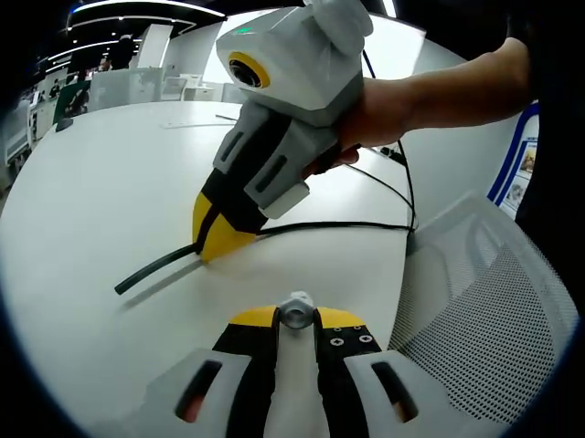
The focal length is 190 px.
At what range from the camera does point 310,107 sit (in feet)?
0.291

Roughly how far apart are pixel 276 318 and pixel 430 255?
0.299 metres

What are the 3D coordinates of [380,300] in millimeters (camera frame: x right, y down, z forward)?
(88, 83, 176)

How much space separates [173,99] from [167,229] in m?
3.711

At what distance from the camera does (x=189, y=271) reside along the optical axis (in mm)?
133

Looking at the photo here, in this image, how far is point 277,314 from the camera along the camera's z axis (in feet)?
0.344

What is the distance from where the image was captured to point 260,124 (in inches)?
4.94

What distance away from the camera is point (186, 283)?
12.4cm

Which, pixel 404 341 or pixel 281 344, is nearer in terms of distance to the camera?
pixel 281 344

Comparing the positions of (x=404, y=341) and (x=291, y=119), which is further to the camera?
(x=404, y=341)

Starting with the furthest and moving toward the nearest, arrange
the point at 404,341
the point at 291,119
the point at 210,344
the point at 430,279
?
1. the point at 430,279
2. the point at 404,341
3. the point at 291,119
4. the point at 210,344

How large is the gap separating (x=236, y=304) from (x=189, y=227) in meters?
0.090

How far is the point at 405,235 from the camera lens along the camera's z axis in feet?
1.051

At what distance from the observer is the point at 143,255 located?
122 millimetres

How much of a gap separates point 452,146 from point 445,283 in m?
2.508

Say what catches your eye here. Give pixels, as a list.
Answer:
- cable gland (294,310)

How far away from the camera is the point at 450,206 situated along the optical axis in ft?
0.949

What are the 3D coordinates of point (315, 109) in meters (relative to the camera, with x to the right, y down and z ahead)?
(0.011, -0.059, 0.090)
